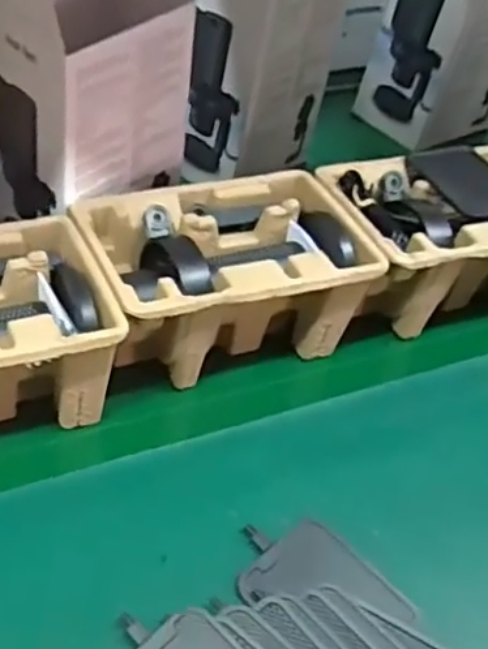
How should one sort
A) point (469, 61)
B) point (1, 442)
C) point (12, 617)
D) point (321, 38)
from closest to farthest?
point (12, 617)
point (1, 442)
point (321, 38)
point (469, 61)

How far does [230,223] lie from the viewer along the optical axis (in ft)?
2.258

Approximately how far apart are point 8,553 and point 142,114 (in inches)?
14.47

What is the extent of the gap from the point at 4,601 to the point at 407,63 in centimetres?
81.1

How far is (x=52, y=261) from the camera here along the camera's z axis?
58.8 cm

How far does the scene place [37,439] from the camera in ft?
1.879

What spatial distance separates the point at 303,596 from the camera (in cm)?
47.3

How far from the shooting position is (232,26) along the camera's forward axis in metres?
0.767

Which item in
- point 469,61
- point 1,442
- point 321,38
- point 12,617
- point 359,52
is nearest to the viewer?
point 12,617

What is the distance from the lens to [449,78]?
97.1 centimetres

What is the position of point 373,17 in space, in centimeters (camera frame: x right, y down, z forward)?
(16.1, -39.2, 107.2)

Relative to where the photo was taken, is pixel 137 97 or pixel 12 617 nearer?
pixel 12 617

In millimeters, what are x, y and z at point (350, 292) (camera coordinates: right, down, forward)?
(84, -23, 643)

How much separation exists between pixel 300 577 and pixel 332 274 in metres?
0.242

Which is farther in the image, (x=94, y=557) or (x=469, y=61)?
(x=469, y=61)

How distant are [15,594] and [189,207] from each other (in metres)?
0.353

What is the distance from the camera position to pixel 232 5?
75.8 centimetres

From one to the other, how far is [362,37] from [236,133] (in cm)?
36.1

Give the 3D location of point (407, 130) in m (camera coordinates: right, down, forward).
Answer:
(0.198, -0.234, 1.015)

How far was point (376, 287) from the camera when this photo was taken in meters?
0.705

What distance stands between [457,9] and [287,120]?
0.783 feet

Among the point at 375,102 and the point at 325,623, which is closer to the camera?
the point at 325,623

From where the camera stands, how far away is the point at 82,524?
1.654ft
